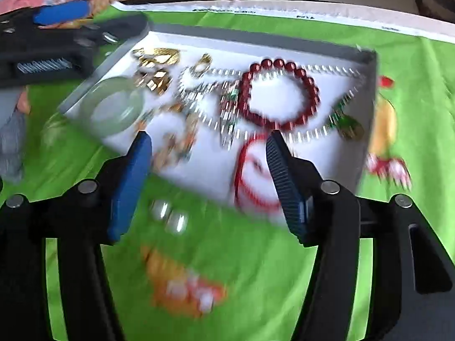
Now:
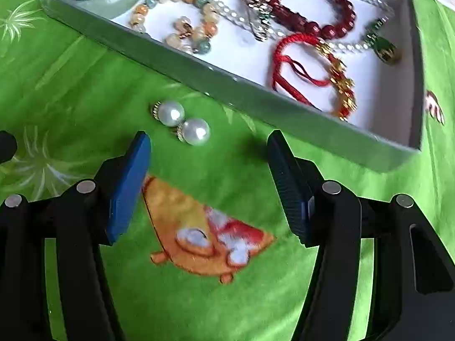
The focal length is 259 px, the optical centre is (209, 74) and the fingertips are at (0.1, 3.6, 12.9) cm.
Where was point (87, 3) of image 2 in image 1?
[99, 124]
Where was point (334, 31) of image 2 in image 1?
[293, 124]
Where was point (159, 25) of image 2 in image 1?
[155, 138]
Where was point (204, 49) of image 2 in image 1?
[184, 159]
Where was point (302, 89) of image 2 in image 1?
[258, 187]
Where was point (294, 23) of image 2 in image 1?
[258, 123]
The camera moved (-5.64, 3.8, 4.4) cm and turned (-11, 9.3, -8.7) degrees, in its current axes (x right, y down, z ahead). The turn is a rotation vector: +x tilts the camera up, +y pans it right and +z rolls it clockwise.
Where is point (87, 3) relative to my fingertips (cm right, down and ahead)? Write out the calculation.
In image 1: (99, 124)
Lens distortion: too large to triangulate
Depth ≈ 16.9 cm
Right of the camera ≈ -8.9 cm
Down from the camera ≈ -5.2 cm
Offset = (right, down, depth) − fingertips = (-8.9, -5.2, 16.9) − (0.1, 3.6, 12.9) = (-9.0, -8.8, 4.0) cm
Between the fingers? no
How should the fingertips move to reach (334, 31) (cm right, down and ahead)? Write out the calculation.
In image 1: (293, 124)
Lens distortion: too large to triangulate
Depth ≈ 16.2 cm
Right of the camera ≈ 8.5 cm
Down from the camera ≈ -2.9 cm
Offset = (right, down, depth) − fingertips = (8.5, -2.9, 16.2) − (0.1, 3.6, 12.9) = (8.4, -6.5, 3.3) cm
Between the fingers? no
